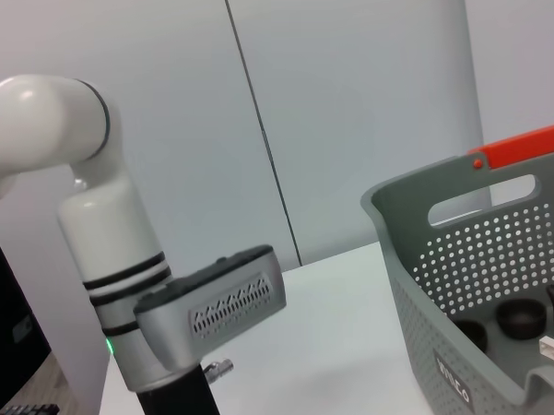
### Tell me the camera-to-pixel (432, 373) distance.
44.1 cm.

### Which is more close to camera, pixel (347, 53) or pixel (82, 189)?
Pixel (82, 189).

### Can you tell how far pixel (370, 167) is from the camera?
81.2 cm.

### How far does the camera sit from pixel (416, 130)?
80.0 cm.

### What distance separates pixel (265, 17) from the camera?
71.7 cm.

